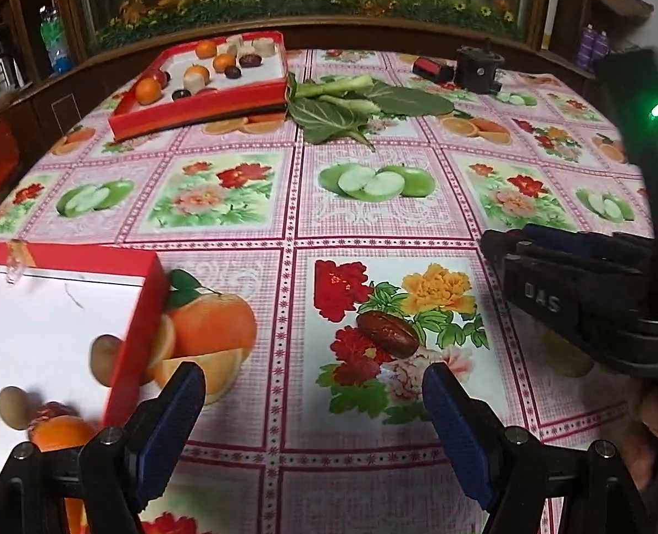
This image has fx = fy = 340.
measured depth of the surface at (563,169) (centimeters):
28.1
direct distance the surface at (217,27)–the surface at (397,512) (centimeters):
124.8
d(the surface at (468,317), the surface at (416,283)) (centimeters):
3.4
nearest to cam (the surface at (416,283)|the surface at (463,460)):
surface at (463,460)
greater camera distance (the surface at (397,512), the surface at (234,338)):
surface at (234,338)
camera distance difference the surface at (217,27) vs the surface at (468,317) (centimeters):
71.1
